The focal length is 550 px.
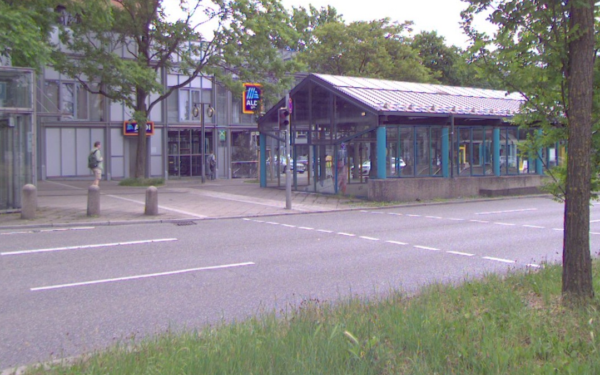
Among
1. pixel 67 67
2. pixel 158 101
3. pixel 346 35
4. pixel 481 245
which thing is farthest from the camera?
pixel 346 35

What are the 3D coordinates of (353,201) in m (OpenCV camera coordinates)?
(1.69, 0.41, 17.47)

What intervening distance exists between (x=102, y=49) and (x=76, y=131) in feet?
18.8

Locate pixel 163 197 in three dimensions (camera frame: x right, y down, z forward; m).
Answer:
(-4.43, 0.31, 17.64)

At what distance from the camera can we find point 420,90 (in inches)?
911

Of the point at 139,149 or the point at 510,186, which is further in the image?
the point at 139,149

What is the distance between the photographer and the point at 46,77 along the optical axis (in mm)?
26950

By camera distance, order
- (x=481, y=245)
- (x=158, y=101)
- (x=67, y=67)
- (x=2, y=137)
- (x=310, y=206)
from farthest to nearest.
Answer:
1. (x=158, y=101)
2. (x=67, y=67)
3. (x=310, y=206)
4. (x=2, y=137)
5. (x=481, y=245)

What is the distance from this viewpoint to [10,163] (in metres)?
13.9

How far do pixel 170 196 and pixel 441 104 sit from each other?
35.9ft

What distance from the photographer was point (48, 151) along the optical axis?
27189 millimetres

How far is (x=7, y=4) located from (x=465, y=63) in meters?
16.5

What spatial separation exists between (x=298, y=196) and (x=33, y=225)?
362 inches

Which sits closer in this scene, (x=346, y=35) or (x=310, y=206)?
(x=310, y=206)

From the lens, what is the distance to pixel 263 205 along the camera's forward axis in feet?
52.7

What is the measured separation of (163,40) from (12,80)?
13.4m

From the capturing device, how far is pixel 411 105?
1991cm

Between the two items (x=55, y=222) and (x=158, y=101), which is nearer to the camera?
(x=55, y=222)

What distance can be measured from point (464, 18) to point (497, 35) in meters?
0.54

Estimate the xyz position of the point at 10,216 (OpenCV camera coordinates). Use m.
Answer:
(-6.65, 0.64, 12.39)

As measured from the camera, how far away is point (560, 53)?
175 inches

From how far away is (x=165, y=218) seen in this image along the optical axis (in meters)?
13.5

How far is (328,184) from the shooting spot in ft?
71.0
